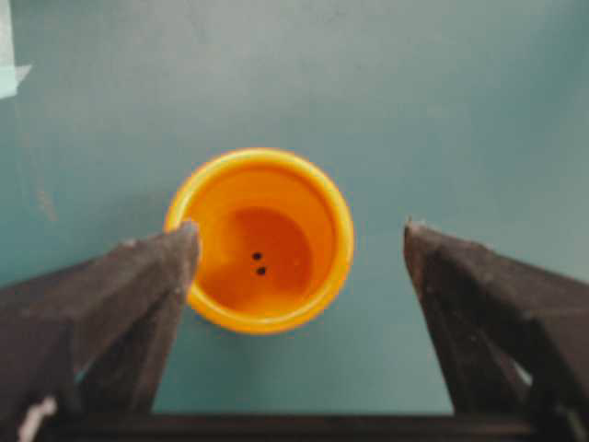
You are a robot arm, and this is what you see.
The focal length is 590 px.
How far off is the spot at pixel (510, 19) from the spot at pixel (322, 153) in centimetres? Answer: Roughly 12.1 cm.
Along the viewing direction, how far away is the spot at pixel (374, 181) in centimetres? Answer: Roughly 26.3 cm.
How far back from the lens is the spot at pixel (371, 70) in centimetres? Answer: Roughly 27.7 cm.
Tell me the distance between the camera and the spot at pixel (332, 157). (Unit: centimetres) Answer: Roughly 26.4 cm.
